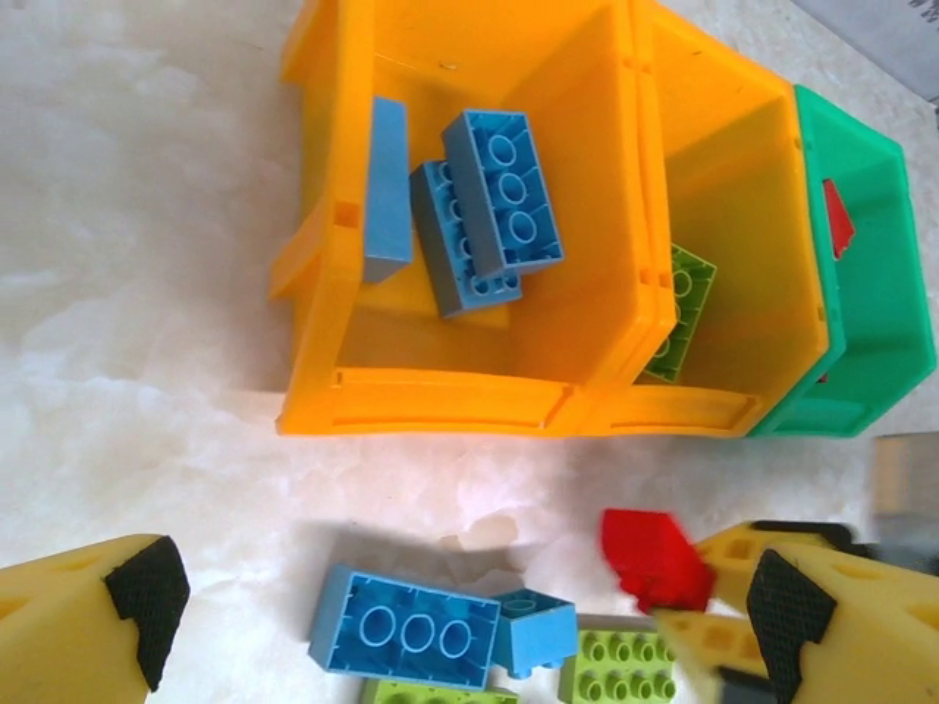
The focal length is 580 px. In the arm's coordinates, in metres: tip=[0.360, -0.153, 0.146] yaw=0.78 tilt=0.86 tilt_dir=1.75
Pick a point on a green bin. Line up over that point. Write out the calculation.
Green bin: pixel (882, 338)
Going straight down, the gripper lands at: (256, 522)
Error right in the picture ≈ 0.346 m
Error up in the picture ≈ 0.105 m
Picture right, in the arm's axes = (cos(yaw), sin(yaw)) = (cos(0.78), sin(0.78)) = (0.711, 0.703)
Picture up, in the arm's axes = (-sin(yaw), cos(yaw)) = (-0.703, 0.711)
Move = error right × picture right + error up × picture up = 0.346 × (0.711, 0.703) + 0.105 × (-0.703, 0.711) = (0.172, 0.318) m
New position = tip + move = (0.360, -0.153) + (0.172, 0.318) = (0.532, 0.165) m
Distance to move = √(0.172² + 0.318²) = 0.362 m
Lined up before the move (within 0.02 m)? 0.362 ≥ 0.02, so no
